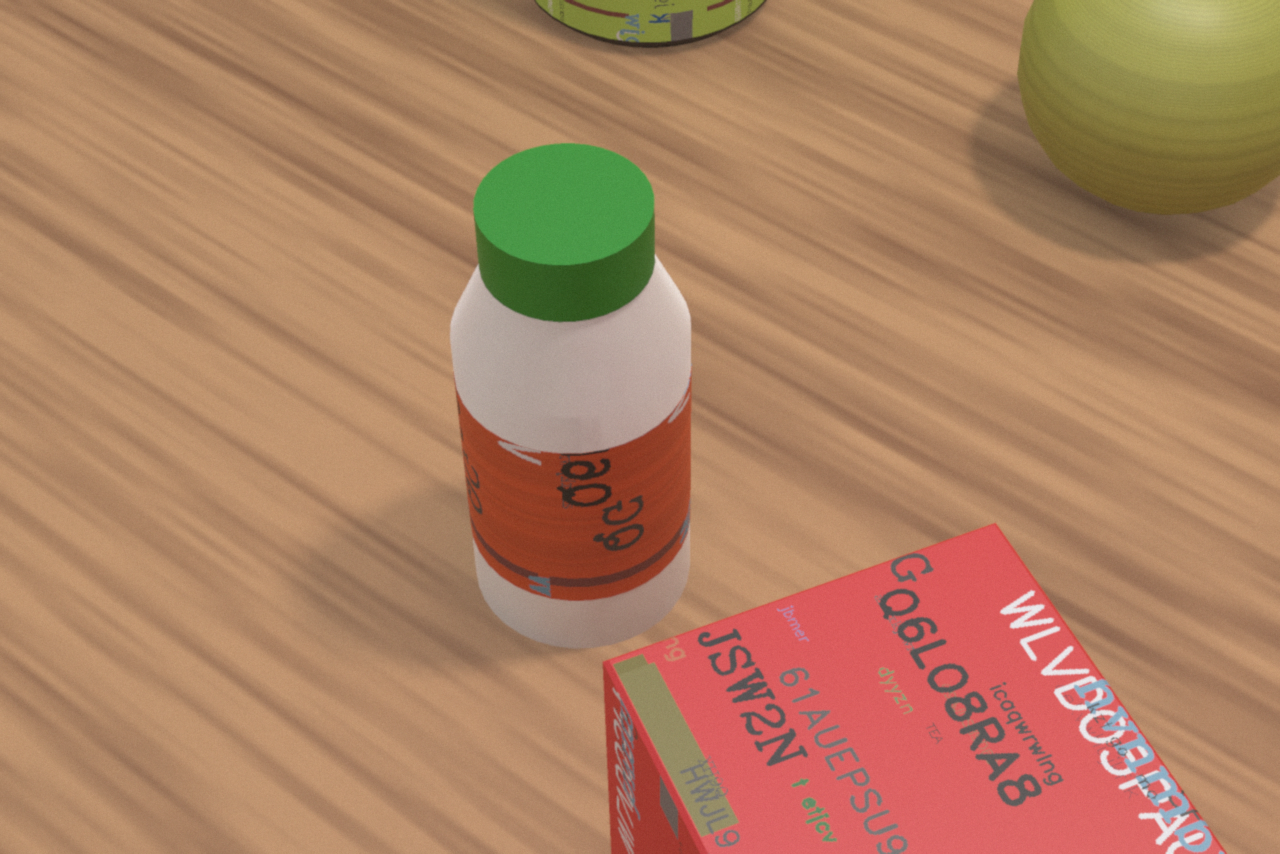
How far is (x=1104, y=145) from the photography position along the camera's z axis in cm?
45.8

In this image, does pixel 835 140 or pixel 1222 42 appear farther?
pixel 835 140

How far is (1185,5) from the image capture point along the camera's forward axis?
445 millimetres

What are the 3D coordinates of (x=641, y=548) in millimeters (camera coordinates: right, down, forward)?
(0, 22, 393)

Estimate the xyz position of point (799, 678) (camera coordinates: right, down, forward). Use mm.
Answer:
(23, 36, 310)

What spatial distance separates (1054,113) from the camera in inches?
18.27

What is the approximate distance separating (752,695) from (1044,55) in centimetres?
20.8

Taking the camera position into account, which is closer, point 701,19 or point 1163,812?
point 1163,812

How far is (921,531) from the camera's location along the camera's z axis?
0.43m

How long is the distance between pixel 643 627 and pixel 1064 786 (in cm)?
12.8

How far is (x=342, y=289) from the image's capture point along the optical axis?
477mm

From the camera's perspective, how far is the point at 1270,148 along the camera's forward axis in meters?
0.46

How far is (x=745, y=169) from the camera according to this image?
0.50 m

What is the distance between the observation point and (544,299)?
0.35 m

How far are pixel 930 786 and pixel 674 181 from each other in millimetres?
231
